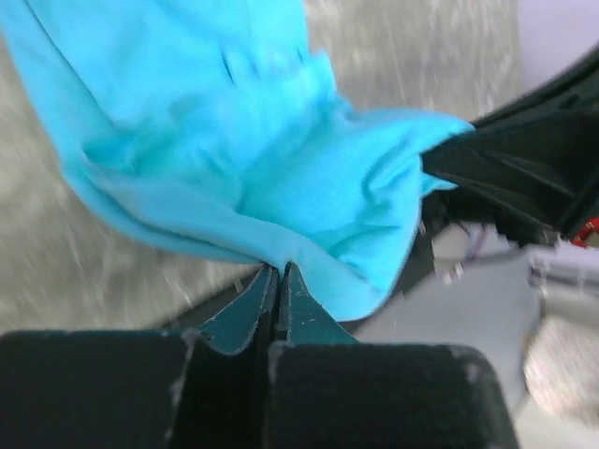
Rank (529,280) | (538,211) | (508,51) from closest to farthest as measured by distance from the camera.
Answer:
1. (538,211)
2. (508,51)
3. (529,280)

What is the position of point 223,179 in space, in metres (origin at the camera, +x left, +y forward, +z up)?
(0.047, 0.231, 0.030)

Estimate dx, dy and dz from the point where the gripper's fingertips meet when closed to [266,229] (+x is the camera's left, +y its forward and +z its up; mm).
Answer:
(8, 14, 16)

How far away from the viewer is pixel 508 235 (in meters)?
0.368

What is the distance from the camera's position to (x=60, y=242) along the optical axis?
20.1cm

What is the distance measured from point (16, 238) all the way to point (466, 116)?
479mm

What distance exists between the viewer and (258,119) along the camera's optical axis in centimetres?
25.2

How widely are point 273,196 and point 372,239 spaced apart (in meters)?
0.063

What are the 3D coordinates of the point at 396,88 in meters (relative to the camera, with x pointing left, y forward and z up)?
(-0.099, 0.369, 0.140)

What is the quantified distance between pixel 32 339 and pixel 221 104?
0.730ft

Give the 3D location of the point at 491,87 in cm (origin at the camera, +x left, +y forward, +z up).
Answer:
(-26.8, 50.1, 19.3)

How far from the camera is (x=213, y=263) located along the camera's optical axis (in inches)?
10.34

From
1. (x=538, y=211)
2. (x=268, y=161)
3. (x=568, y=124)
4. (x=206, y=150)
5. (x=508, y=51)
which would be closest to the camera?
(x=568, y=124)

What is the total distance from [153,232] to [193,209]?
0.032 m

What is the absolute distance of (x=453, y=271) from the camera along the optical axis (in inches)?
19.10

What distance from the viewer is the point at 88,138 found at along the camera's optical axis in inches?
7.59

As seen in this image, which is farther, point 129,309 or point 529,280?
point 529,280

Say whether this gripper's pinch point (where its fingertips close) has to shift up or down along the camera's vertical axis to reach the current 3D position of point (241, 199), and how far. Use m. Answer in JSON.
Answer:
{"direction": "up", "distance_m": 0.035}

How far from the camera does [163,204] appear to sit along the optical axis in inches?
7.22

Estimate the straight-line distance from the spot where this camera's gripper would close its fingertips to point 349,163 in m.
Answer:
0.081

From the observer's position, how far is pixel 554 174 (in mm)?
176

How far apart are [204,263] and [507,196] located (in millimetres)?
194

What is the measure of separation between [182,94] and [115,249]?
0.102 m

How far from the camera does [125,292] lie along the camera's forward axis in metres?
0.227

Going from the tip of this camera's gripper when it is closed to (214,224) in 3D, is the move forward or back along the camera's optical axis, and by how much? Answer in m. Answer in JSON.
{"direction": "forward", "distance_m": 0.021}

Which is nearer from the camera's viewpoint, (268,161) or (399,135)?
(399,135)

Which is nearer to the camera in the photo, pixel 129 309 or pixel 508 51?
pixel 129 309
